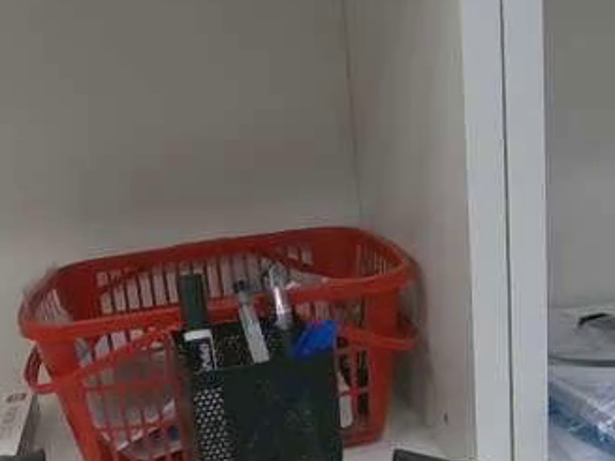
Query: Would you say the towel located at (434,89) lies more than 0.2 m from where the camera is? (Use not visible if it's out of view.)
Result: not visible
Query: Which one is more distant from the lens: the red basket located at (126,407) or pixel (488,85)? Answer in a sentence. (Use not visible if it's out of view.)
Result: For the red basket located at (126,407) versus pixel (488,85), the deeper object is the red basket located at (126,407).
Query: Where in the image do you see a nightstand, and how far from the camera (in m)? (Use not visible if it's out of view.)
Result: not visible
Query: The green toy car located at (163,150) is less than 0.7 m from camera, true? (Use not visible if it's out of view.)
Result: not visible
Query: How far is pixel (40,145) from where the picture was taken? Answer in a sentence.
Result: The estimated depth of pixel (40,145) from the camera is 0.561 m.
Query: Depth estimate for pixel (181,134), please. Answer in a sentence.
Result: The z-distance from the camera to pixel (181,134) is 0.579 m.
